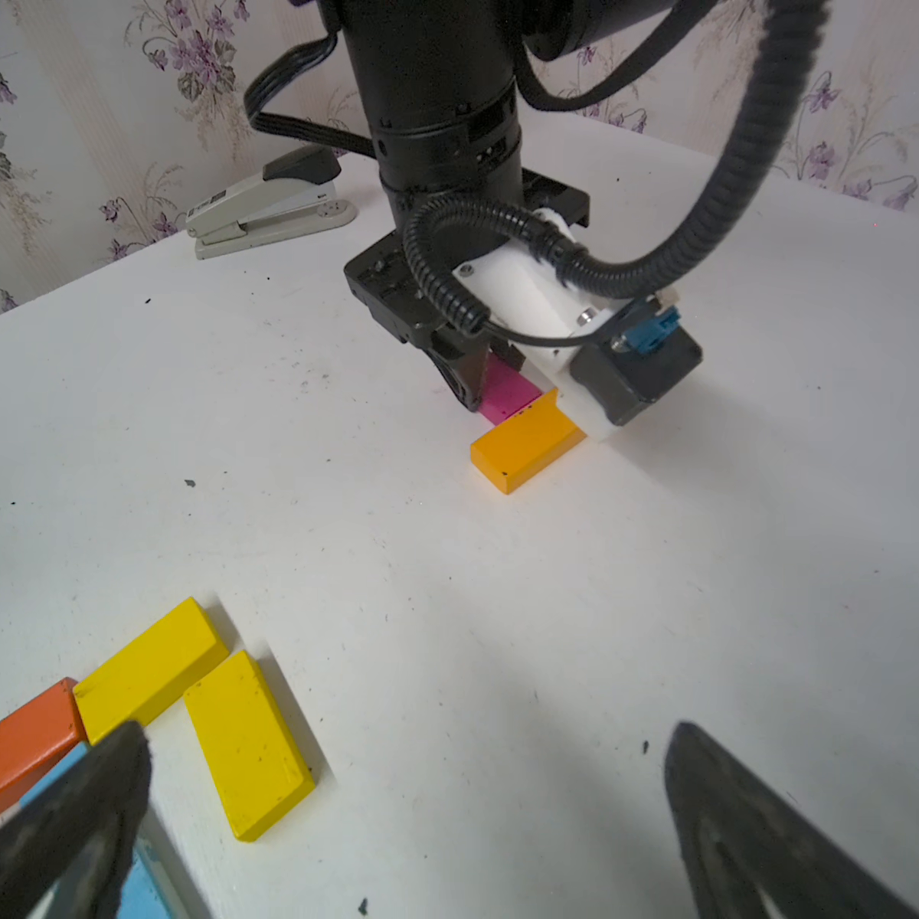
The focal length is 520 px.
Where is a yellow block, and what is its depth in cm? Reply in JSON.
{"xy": [256, 763], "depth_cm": 19.8}
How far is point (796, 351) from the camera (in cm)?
30.2
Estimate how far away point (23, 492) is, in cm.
32.8
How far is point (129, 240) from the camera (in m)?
0.561
